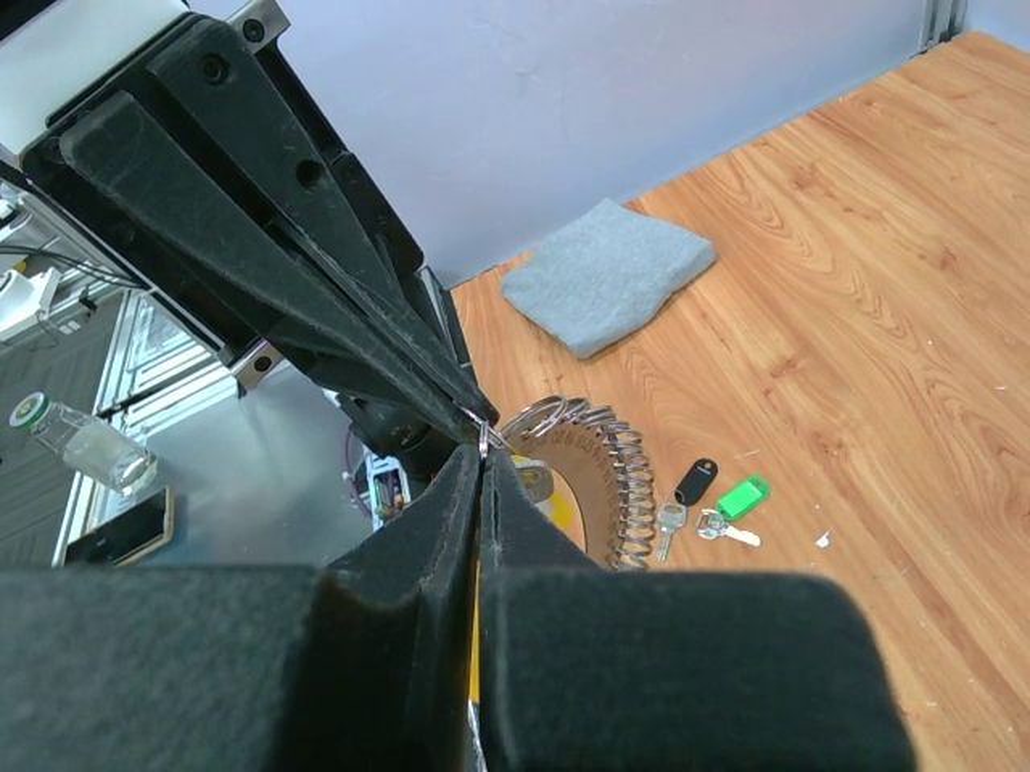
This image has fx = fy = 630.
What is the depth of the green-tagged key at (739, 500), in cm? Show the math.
True size ≈ 4.7 cm
Opposite edges: (722, 513), (766, 481)
Apparent size = √((766 - 722)² + (513 - 481)²) = 54 px
Depth = focal length · true size / apparent size = 630 · 4.7 / 54 = 54.8 cm
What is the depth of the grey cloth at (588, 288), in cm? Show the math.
True size ≈ 18.9 cm
Opposite edges: (545, 327), (664, 221)
Apparent size = √((664 - 545)² + (327 - 221)²) = 159 px
Depth = focal length · true size / apparent size = 630 · 18.9 / 159 = 74.9 cm
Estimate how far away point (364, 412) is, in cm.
54.6
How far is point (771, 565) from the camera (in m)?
0.484
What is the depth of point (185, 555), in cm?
72.4
